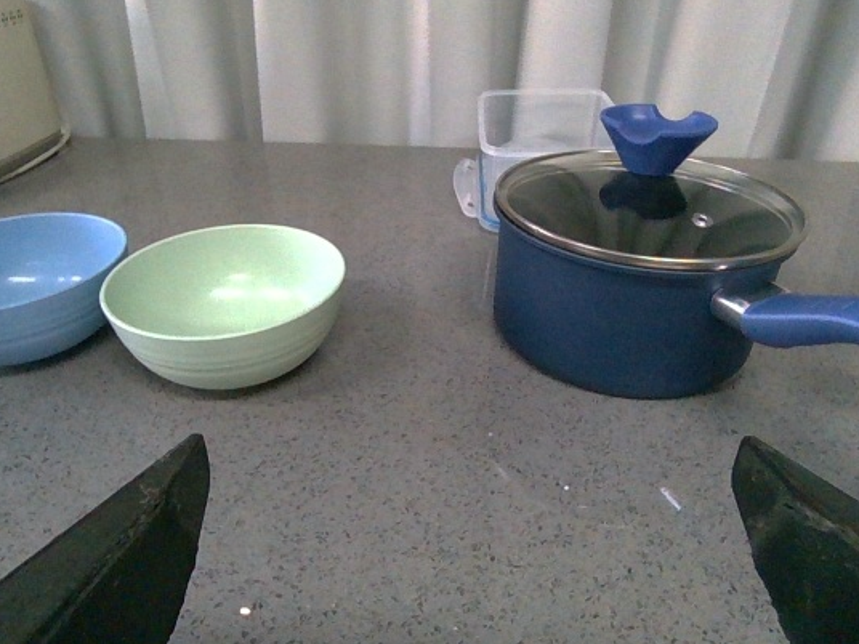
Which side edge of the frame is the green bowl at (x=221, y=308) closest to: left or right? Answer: left
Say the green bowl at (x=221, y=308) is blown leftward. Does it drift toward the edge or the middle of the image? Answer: the edge
